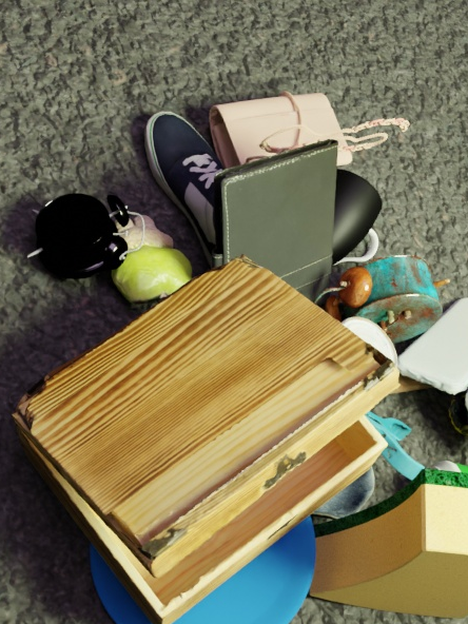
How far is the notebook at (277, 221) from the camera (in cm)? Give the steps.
Edges: (311, 145), (312, 302)
Physical size ≈ 17.5 cm
Size in pixels = √((312 − 311)² + (302 − 145)²) = 157 px
Focal length ≈ 970 px
Depth = focal length × physical size / size in pixels = 970 × 17.5 / 157 = 108.1 cm
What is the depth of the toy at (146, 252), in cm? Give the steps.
Edges: (131, 213), (187, 282)
Physical size ≈ 9.9 cm
Size in pixels = √((187 − 131)² + (282 − 213)²) = 89 px
Depth = focal length × physical size / size in pixels = 970 × 9.9 / 89 = 107.9 cm
